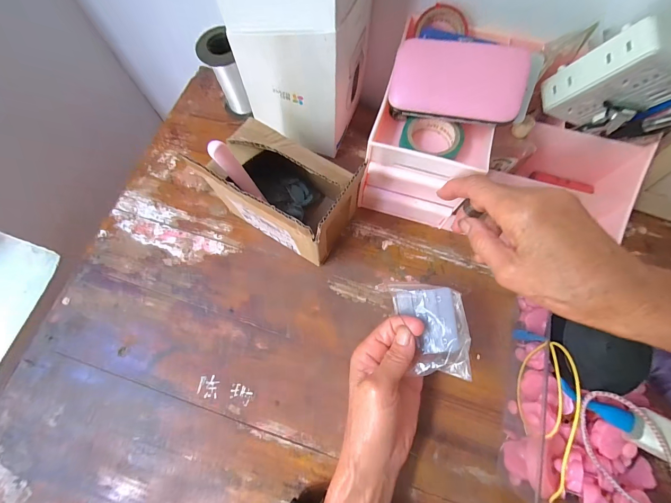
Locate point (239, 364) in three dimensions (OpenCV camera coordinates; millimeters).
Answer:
(-99, 116, 320)

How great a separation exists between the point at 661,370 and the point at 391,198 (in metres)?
0.27

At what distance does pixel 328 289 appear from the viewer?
341mm

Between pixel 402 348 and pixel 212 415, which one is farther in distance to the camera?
pixel 212 415

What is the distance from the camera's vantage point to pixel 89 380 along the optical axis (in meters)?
0.31

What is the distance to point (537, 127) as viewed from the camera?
1.051 ft

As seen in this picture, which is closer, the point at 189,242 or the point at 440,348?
the point at 440,348

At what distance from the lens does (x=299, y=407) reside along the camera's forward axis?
0.31 m

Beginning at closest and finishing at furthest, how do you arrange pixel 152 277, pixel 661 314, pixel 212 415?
pixel 661 314 < pixel 212 415 < pixel 152 277

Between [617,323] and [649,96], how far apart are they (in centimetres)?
22.7

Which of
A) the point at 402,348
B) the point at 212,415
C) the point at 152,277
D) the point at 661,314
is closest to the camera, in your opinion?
the point at 661,314

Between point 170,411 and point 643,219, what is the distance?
22.21 inches

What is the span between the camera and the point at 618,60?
0.24 m

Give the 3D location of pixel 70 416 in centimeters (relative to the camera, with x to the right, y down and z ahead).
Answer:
(-25.9, 16.2, 30.3)

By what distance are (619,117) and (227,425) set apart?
46.4 cm

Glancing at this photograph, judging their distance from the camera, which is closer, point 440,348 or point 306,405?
point 440,348

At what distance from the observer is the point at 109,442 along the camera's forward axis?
29.4cm

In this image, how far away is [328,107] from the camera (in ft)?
1.03

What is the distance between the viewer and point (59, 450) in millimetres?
294

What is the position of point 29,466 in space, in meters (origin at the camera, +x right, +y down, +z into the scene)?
(-0.282, 0.199, 0.287)

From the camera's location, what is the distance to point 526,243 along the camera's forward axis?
7.93 inches

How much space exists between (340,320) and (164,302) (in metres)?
0.19

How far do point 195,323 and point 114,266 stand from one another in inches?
4.63
